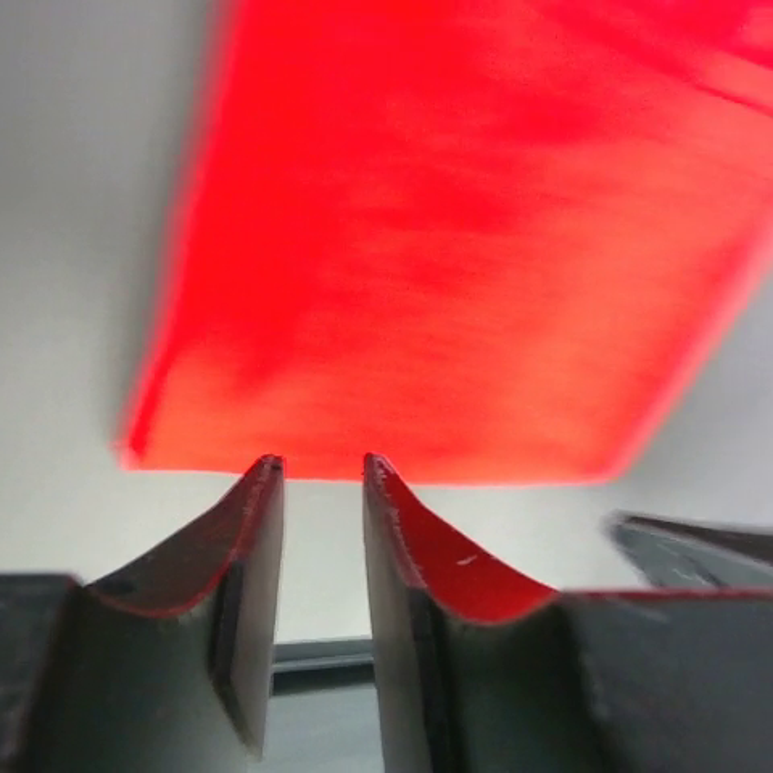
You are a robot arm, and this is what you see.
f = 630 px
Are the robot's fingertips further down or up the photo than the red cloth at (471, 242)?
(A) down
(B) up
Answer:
A
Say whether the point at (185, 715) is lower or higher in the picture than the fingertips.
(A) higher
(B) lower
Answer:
B
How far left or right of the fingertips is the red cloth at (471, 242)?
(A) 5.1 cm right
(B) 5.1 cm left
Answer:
A
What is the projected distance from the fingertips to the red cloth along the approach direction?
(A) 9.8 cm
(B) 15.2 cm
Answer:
A
